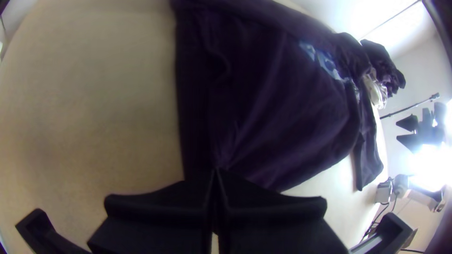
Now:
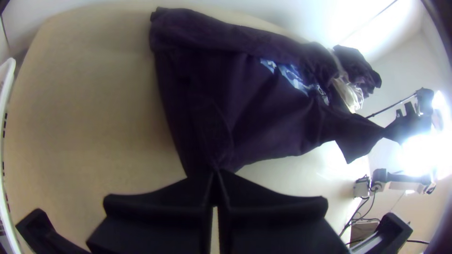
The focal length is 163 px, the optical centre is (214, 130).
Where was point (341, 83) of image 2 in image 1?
[368, 80]
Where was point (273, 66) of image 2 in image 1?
[313, 51]
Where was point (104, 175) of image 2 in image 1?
[95, 196]
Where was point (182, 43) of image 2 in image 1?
[213, 5]
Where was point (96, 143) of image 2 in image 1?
[82, 145]
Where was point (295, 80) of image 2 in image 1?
[335, 71]
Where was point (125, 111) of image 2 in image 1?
[126, 94]
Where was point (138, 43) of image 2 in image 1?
[151, 4]
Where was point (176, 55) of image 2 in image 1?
[205, 19]
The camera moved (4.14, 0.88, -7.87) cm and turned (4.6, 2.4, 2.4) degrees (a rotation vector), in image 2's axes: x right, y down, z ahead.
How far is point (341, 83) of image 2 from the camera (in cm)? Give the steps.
In image 1: (368, 80)
Lens distortion: too large to triangulate
Depth: about 52.8 cm
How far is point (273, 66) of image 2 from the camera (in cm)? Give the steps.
In image 1: (313, 51)
Lens distortion: too large to triangulate
Depth: about 36.2 cm
